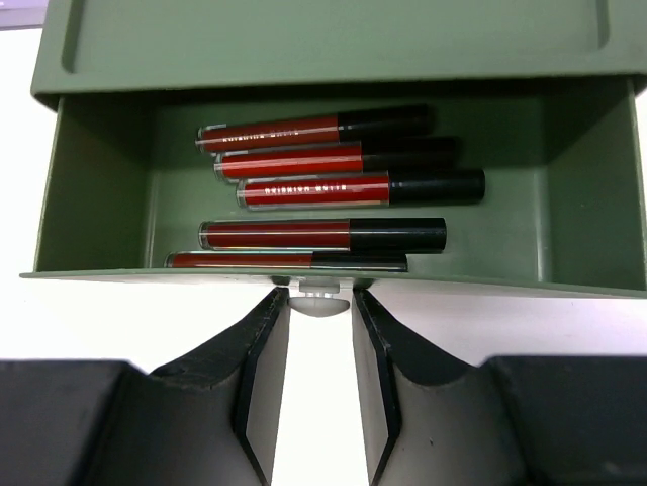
Operator: Is the point at (517, 274) nearer than 84 millimeters to the camera or not? Reply YES or NO.
Robot: NO
Operator: Is the point at (449, 324) or the point at (515, 194) the nearer one?
Robot: point at (515, 194)
Operator: Which of these two is further from the camera: the point at (105, 223), the point at (213, 82)?
Robot: point at (105, 223)
Operator: Could you estimate how far the point at (117, 154) is from the camera (millimetres)? Just the number.
Robot: 170
Operator: Any idea how far the point at (449, 324) is from the point at (213, 82) (millimetres)? Just the number.
Robot: 249
Operator: Can you estimate how far the point at (385, 102) is from the point at (117, 154) (millimetres)? Just the number.
Robot: 119
Operator: Check: the point at (385, 102) nearer than 400 millimeters to camera? Reply YES or NO.
Robot: YES
